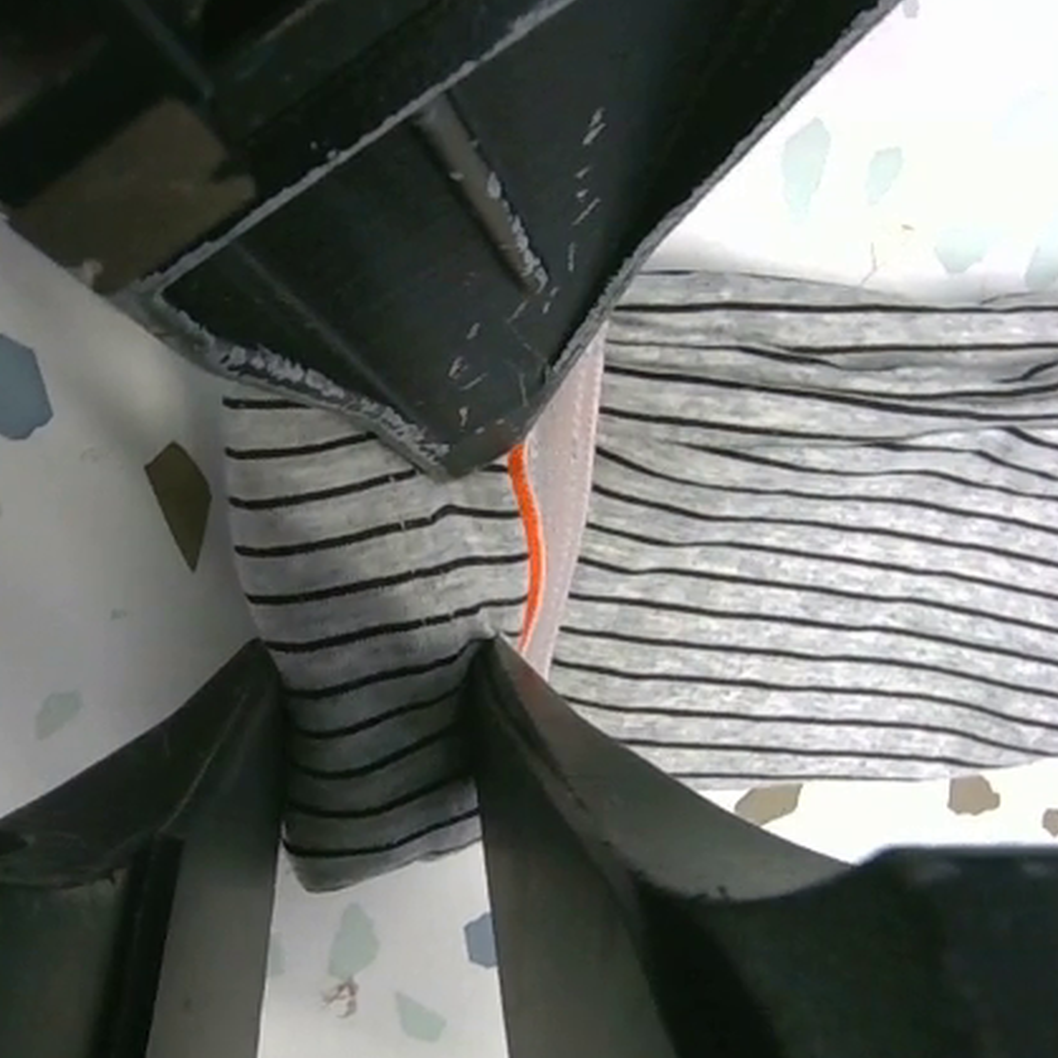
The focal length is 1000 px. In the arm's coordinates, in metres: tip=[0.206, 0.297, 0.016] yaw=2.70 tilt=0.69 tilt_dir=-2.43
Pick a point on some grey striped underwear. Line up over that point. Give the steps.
Grey striped underwear: pixel (867, 544)
Where the gripper would land: (377, 660)
Error right in the picture ~ 0.087 m
Error up in the picture ~ 0.011 m
Picture right, in the arm's axes = (cos(yaw), sin(yaw)) = (cos(2.70), sin(2.70)) = (-0.904, 0.427)
Picture up, in the arm's axes = (-sin(yaw), cos(yaw)) = (-0.427, -0.904)
Move = error right * picture right + error up * picture up = 0.087 * (-0.904, 0.427) + 0.011 * (-0.427, -0.904) = (-0.083, 0.027) m
Goal = tip + move = (0.206, 0.297) + (-0.083, 0.027) = (0.123, 0.324) m
Length of the move = sqrt((-0.083)**2 + 0.027**2) = 0.087 m
Lined up before the move (within 0.02 m)? 0.087 >= 0.02, so no
